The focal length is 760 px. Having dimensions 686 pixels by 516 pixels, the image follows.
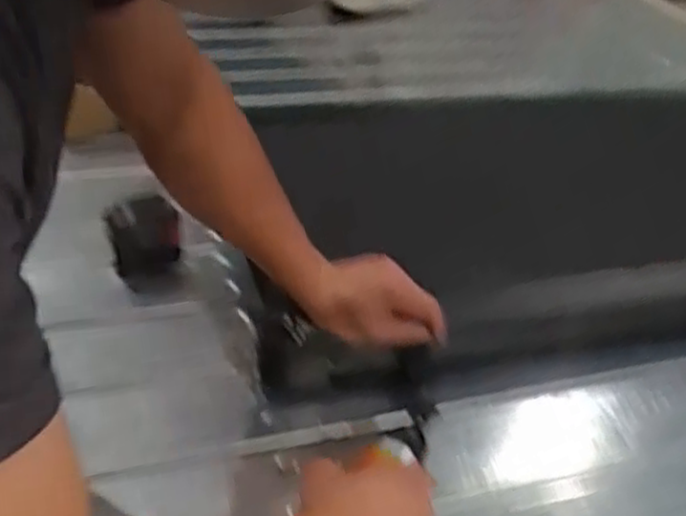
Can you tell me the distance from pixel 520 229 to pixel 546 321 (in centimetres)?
47.4

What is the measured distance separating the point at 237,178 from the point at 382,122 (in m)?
0.54

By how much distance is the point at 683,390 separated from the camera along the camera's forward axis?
82.1 centimetres

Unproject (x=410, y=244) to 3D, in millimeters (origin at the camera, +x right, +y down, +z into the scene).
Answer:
(111, -23, 1276)

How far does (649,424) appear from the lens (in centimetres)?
77.6

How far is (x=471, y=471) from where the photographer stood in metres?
0.68

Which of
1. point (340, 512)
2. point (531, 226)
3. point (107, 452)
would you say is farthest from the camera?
point (531, 226)

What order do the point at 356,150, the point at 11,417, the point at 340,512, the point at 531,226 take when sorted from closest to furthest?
the point at 11,417 → the point at 340,512 → the point at 356,150 → the point at 531,226

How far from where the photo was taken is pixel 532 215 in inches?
51.03

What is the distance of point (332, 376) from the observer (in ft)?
2.41

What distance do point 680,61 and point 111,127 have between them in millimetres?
1291

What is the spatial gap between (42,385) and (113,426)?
42.7 centimetres

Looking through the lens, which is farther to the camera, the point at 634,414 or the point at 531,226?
the point at 531,226

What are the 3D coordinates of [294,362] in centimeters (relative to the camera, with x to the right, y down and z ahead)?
(-4.5, 9.7, 70.9)

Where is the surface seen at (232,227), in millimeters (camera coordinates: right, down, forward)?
(-103, -28, 707)

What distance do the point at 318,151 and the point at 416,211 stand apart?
202 millimetres

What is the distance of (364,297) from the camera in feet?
2.30

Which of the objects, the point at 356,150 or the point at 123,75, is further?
the point at 356,150

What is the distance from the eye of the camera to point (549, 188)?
1.28 metres

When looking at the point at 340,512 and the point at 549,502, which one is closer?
the point at 340,512

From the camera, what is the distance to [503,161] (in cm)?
125.0

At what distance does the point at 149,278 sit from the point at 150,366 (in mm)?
159

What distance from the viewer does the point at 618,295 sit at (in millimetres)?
868
